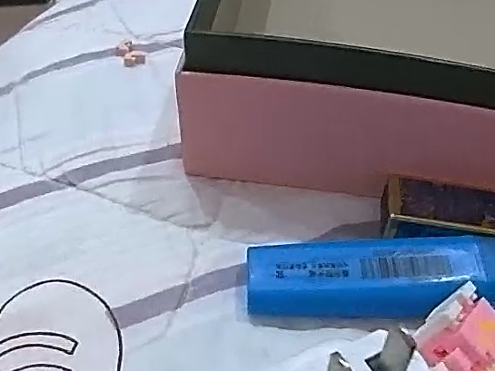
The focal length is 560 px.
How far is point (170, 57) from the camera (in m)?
0.246
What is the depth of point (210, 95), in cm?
17.4
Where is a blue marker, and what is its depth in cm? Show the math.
Location: (332, 278)
Edge pixels: (399, 239), (403, 317)
Size in the image = sqrt((403 - 399)^2 + (317 - 239)^2) = 78 px
Actual size ≈ 2.4 cm
Depth = focal length * actual size / size in the image = 560 * 2.4 / 78 = 17.2 cm
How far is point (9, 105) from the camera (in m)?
0.229
